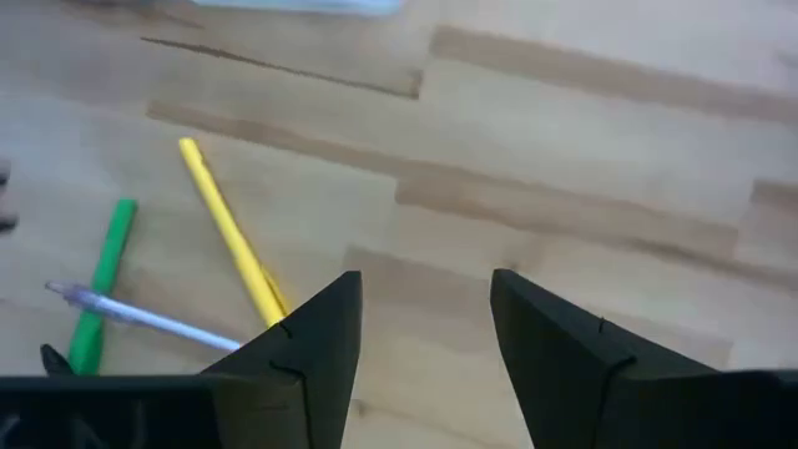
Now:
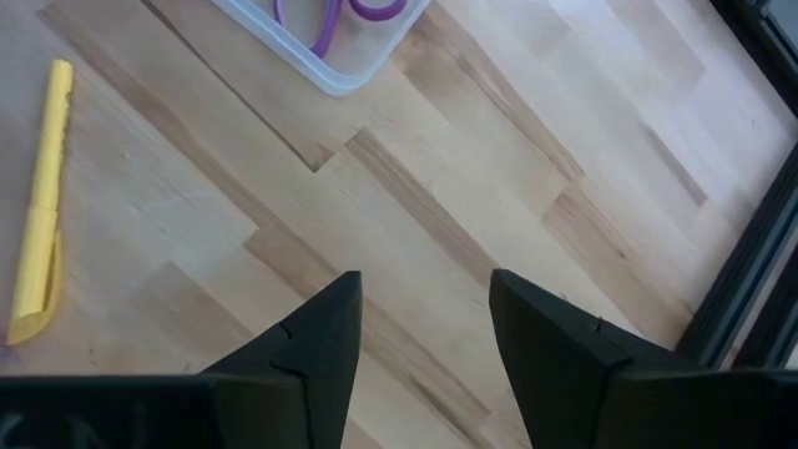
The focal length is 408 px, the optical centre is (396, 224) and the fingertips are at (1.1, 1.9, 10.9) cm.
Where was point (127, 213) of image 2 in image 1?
[296, 226]
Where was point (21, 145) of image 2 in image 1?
[201, 218]
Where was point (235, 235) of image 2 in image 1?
[383, 196]
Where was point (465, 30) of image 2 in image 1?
out of view
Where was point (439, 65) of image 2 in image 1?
out of view
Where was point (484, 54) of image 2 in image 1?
out of view
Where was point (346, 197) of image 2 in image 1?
[458, 103]
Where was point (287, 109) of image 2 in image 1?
[358, 56]
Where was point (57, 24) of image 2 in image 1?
[163, 113]
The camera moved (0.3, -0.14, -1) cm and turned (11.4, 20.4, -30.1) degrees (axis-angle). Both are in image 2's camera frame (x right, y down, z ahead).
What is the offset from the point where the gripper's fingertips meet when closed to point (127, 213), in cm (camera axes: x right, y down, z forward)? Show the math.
Same point in image 1: (296, 226)
Lens distortion: small, but the shift is too small to rely on once the turn is undone
Depth ≈ 21.1 cm
Right of the camera ≈ -14.1 cm
Down from the camera ≈ -0.6 cm
From the fingertips = (right, down, depth) - fingertips = (-14.1, -0.6, 21.1) - (1.1, 1.9, 10.9) = (-15.2, -2.5, 10.2) cm
Between the fingers? no
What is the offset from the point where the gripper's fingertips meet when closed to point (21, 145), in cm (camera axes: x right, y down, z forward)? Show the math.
Same point in image 1: (201, 218)
Lens distortion: small, but the shift is too small to rely on once the turn is undone
Depth ≈ 20.1 cm
Right of the camera ≈ -18.7 cm
Down from the camera ≈ -4.0 cm
From the fingertips = (right, down, depth) - fingertips = (-18.7, -4.0, 20.1) - (1.1, 1.9, 10.9) = (-19.8, -5.9, 9.2) cm
Between the fingers? no
